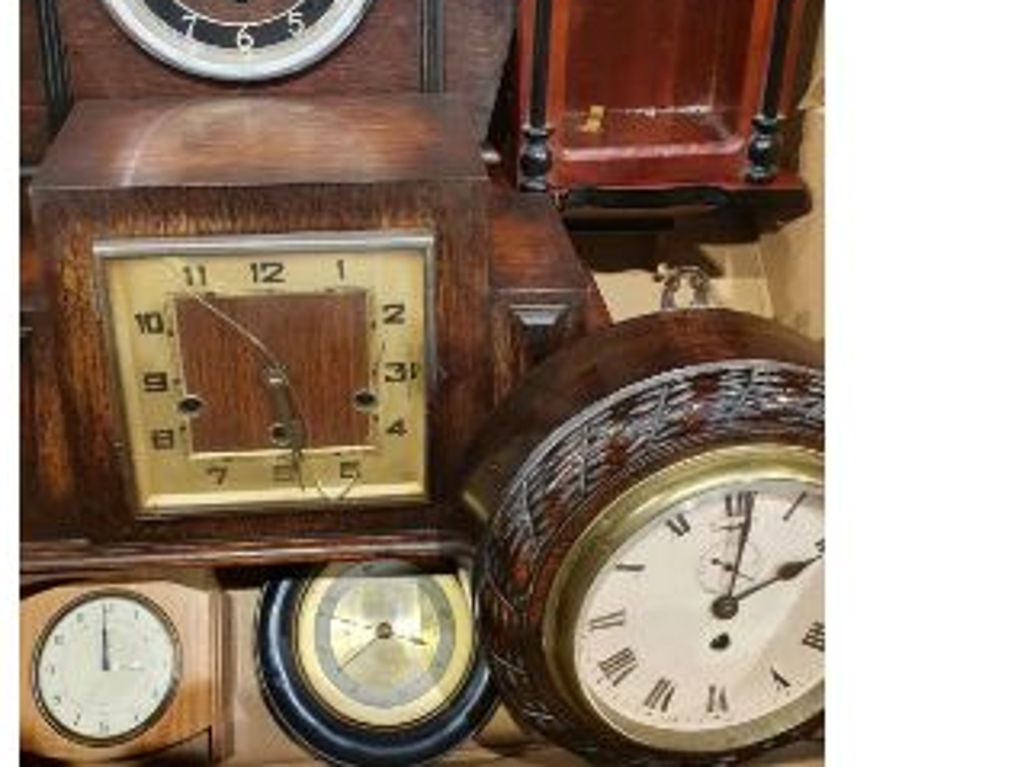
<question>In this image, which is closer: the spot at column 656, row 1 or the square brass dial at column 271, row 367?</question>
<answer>the square brass dial at column 271, row 367</answer>
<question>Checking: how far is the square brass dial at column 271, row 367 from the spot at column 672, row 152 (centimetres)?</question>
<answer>roughly 27.4 centimetres</answer>
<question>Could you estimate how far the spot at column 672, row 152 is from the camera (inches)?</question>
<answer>roughly 40.6 inches</answer>
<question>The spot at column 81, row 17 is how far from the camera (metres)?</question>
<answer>roughly 0.958 metres</answer>
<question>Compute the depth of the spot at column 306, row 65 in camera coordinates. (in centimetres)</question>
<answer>roughly 96.6 centimetres</answer>
